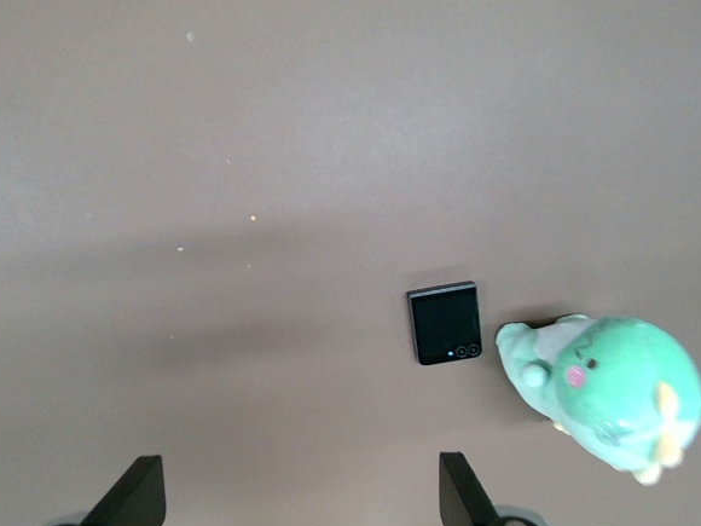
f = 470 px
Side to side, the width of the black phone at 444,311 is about 72 mm.
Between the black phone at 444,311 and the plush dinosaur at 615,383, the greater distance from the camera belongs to the black phone.
